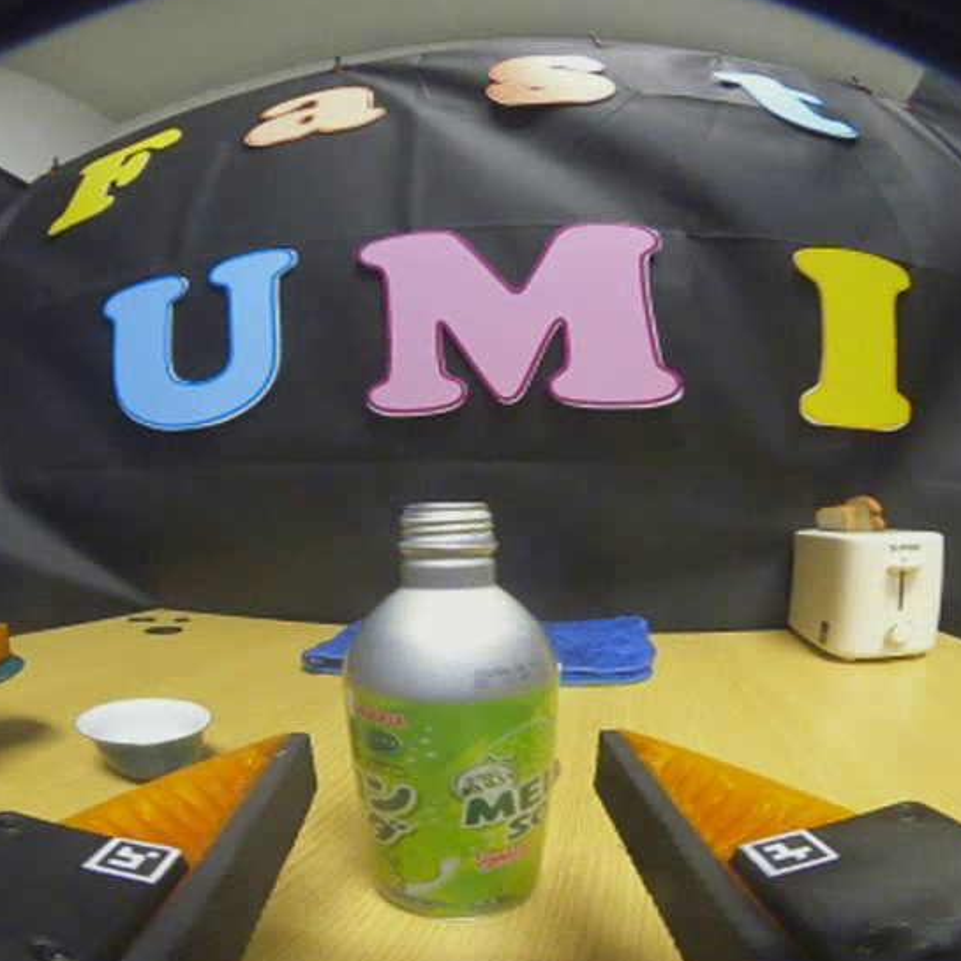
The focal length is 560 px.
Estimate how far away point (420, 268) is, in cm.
58.1
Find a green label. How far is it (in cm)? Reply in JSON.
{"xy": [450, 757], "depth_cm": 13.5}
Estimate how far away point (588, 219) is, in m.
0.537
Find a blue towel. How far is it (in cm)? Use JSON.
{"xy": [607, 651], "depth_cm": 50.5}
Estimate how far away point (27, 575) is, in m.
0.671
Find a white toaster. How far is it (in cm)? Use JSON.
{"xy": [864, 572], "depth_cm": 39.6}
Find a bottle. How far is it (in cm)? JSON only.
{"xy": [450, 660], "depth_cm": 13.4}
